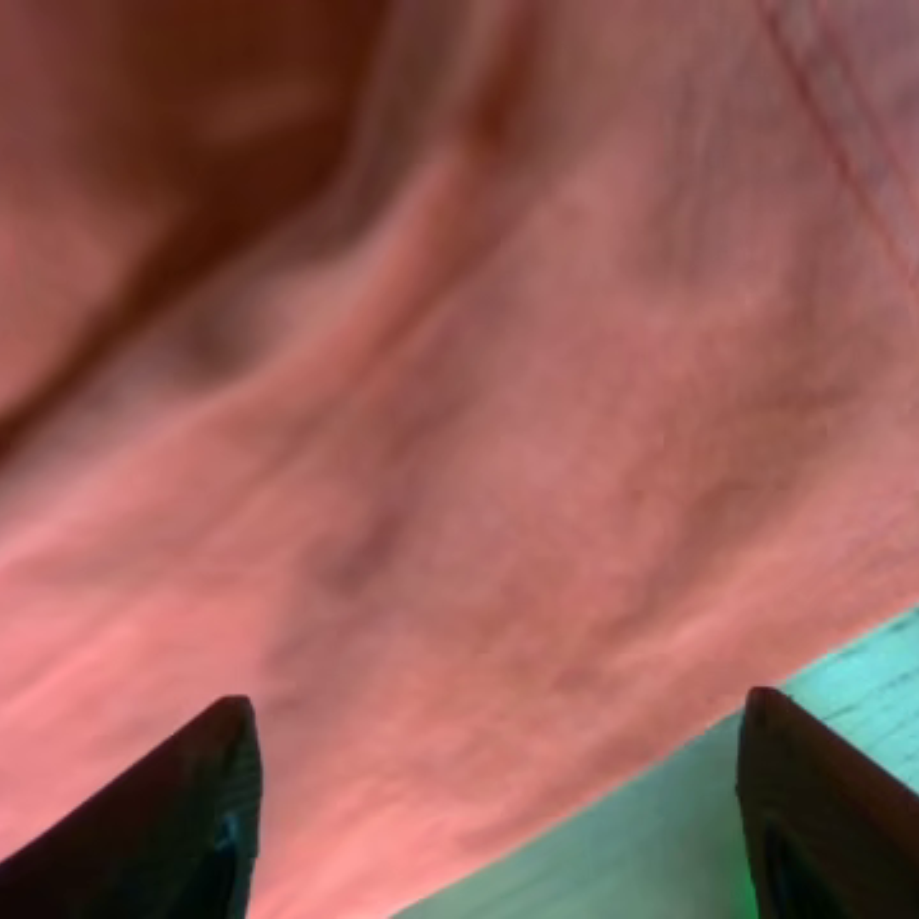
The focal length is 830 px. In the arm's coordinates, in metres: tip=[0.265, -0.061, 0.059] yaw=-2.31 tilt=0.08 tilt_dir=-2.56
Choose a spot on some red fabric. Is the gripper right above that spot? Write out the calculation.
Red fabric: at (417, 368)
Where the gripper would land: (469, 499)
Error right in the picture ≈ -0.009 m
Error up in the picture ≈ 0.024 m
Picture right, in the arm's axes = (cos(yaw), sin(yaw)) = (cos(-2.31), sin(-2.31)) = (-0.674, -0.739)
Picture up, in the arm's axes = (-sin(yaw), cos(yaw)) = (0.739, -0.674)
Move = error right × picture right + error up × picture up = -0.009 × (-0.674, -0.739) + 0.024 × (0.739, -0.674) = (0.024, -0.010) m
New position = tip + move = (0.265, -0.061) + (0.024, -0.010) = (0.289, -0.071) m
Length of the move = √(0.024² + (-0.010)²) = 0.026 m
Lined up (within 0.02 m)? 0.026 ≥ 0.02, so no
